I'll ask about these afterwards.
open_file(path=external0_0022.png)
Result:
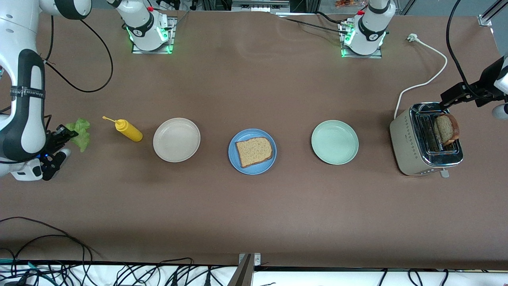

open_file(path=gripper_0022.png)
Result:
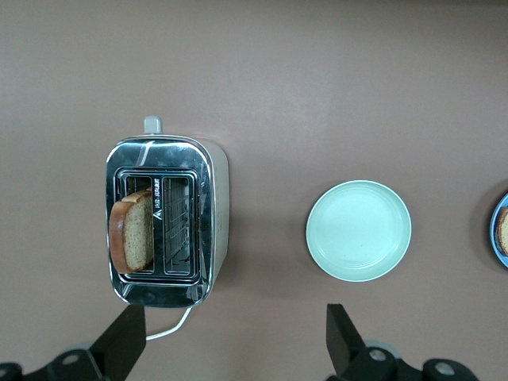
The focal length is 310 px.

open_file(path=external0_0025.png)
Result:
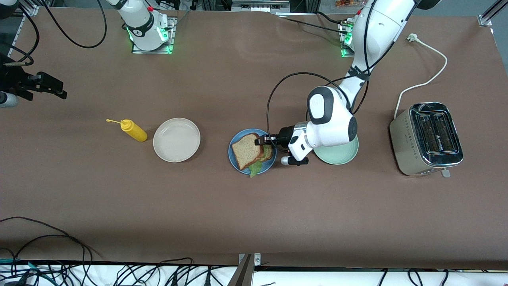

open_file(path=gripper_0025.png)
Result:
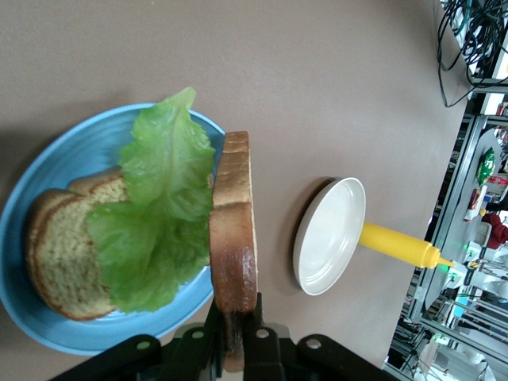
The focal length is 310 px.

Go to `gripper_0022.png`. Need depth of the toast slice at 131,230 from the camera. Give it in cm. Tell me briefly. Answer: 40.1 cm.
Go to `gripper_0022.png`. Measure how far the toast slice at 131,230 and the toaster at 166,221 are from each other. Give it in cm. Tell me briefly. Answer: Looks like 5.4 cm.
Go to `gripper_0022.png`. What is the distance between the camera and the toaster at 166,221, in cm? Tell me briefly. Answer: The depth is 44.0 cm.
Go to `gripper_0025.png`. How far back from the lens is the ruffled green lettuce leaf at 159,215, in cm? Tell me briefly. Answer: I'd say 23.1 cm.
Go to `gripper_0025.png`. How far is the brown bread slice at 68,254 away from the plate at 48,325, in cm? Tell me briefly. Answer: Just about 5.5 cm.
